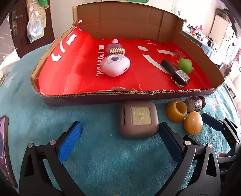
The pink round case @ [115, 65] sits 145 millimeters from the camera.
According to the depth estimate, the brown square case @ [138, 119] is 103 millimeters from the camera.
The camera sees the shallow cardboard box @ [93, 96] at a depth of 95 millimeters.
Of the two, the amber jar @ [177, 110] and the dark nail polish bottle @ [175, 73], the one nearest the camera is the amber jar.
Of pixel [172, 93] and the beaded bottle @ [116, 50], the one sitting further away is the beaded bottle @ [116, 50].
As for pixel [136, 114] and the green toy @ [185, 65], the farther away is the green toy @ [185, 65].
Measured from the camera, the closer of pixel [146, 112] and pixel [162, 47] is pixel [146, 112].
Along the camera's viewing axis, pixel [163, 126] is 95 millimeters out.
